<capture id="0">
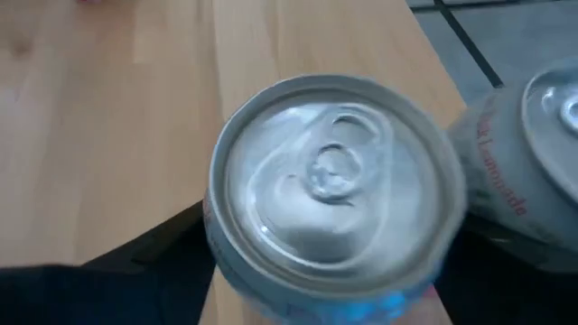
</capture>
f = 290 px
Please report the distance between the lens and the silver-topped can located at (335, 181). about 0.079 m
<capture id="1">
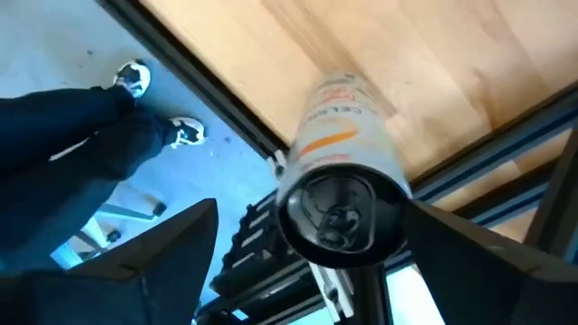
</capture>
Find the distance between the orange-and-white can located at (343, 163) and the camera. about 0.102 m
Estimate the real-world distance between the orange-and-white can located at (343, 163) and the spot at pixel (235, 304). about 0.343 m
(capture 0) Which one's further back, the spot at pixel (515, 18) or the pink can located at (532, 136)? the spot at pixel (515, 18)
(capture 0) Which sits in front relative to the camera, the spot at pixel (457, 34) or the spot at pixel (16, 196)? the spot at pixel (16, 196)
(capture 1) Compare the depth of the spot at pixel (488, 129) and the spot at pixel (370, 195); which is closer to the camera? the spot at pixel (370, 195)
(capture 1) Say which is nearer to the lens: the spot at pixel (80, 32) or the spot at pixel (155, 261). the spot at pixel (155, 261)
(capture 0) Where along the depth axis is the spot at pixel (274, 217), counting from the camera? about 0.078 m
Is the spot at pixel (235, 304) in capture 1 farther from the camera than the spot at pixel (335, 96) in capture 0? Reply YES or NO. YES
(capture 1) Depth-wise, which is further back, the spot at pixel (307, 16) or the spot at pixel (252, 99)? the spot at pixel (252, 99)
